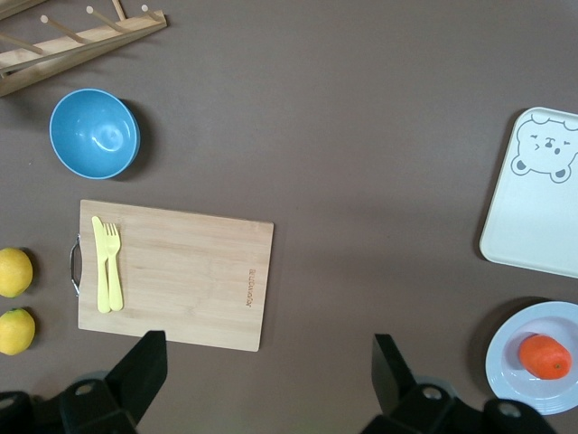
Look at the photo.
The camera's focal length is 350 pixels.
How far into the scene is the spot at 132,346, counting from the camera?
In this image, the depth of the spot at 132,346 is roughly 64.4 centimeters.

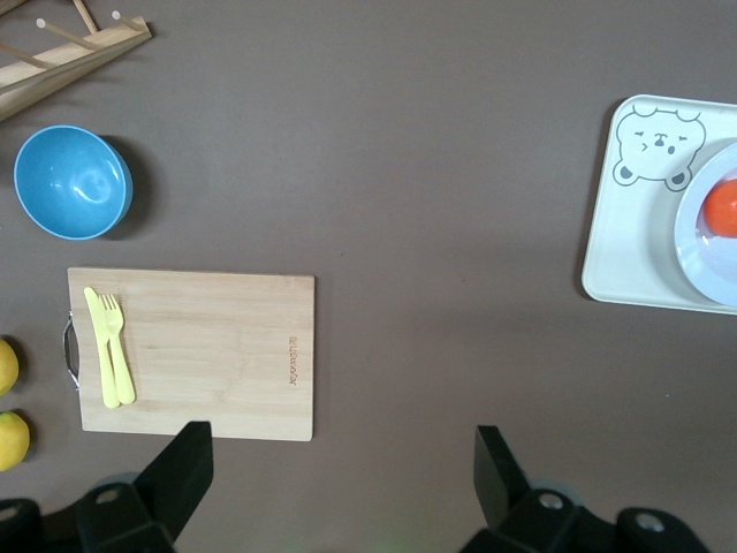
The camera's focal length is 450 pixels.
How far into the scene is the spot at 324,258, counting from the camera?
In this image, the depth of the spot at 324,258 is roughly 59.9 centimeters.

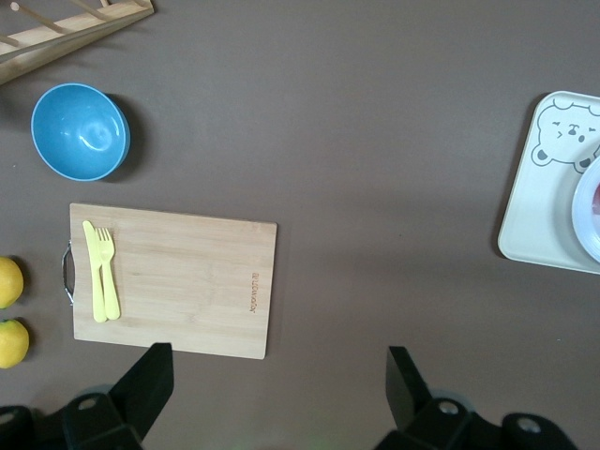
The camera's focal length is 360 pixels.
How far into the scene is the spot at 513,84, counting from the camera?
In this image, the depth of the spot at 513,84 is roughly 54.5 centimeters.

